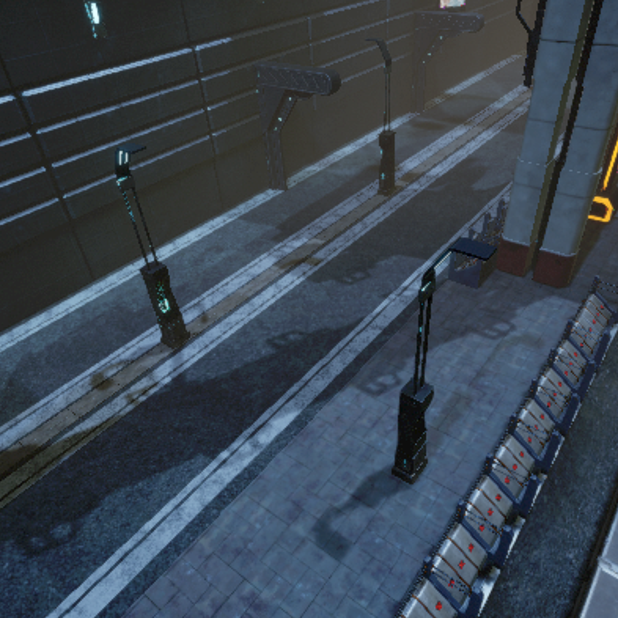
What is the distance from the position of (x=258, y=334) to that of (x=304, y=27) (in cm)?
1362

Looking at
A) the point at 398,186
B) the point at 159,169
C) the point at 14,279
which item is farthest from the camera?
the point at 398,186

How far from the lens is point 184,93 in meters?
17.5

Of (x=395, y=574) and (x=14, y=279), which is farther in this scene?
(x=14, y=279)

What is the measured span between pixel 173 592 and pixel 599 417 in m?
10.4

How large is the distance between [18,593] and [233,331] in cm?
780

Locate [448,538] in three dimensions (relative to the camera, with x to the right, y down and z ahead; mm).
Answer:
(2452, 4012, 8469)

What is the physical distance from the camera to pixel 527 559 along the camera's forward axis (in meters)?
9.27

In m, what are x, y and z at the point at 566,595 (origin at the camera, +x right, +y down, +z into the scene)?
(4.95, 5.49, 9.14)

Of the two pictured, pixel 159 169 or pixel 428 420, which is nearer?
pixel 428 420

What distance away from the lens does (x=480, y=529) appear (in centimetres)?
877

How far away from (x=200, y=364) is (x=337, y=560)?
657 centimetres

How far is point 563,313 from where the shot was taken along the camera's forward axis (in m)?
14.2

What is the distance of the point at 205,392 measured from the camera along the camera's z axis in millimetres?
12838

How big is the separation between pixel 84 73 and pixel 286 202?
8.53 m

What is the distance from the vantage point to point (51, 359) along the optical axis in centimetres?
1436

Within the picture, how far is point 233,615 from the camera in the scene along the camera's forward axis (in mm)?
8500

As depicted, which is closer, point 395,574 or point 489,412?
point 395,574

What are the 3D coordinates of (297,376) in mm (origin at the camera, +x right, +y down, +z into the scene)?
(-258, 1779, 13011)

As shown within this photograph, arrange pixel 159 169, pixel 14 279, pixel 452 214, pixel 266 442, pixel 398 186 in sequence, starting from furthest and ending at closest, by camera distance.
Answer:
pixel 398 186
pixel 452 214
pixel 159 169
pixel 14 279
pixel 266 442

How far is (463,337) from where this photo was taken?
45.0 ft

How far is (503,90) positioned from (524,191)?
2129cm

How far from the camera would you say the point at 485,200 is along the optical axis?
20096 millimetres
